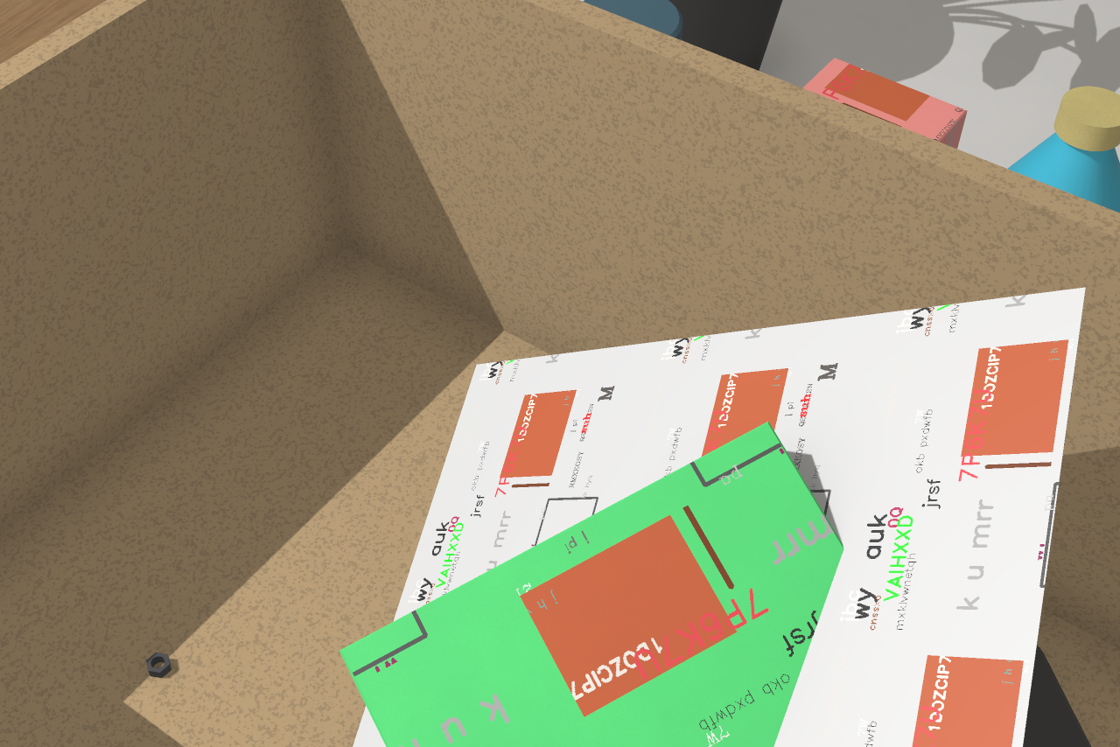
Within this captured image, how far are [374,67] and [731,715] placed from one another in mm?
387

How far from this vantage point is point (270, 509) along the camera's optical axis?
699 millimetres

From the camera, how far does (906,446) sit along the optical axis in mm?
490

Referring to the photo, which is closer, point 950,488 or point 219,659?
point 950,488

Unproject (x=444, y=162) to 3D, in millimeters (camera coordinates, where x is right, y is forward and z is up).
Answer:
(-59, 722, 108)

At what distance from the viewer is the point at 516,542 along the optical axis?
0.597 m

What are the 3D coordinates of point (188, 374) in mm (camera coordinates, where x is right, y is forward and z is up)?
(-199, 756, -1)

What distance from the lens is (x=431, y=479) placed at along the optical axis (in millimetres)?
712

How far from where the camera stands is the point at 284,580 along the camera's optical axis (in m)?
0.670

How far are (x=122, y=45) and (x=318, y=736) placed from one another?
1.028ft

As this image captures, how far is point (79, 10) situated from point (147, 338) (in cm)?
170.2

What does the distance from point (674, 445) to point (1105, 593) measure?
22.0 cm

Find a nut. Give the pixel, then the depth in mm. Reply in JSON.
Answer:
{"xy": [157, 659], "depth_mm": 638}

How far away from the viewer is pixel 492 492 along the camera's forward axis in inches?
24.54

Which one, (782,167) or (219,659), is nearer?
(782,167)

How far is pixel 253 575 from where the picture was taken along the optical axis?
672mm

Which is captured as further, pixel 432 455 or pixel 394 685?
pixel 432 455

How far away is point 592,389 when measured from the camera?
0.612m
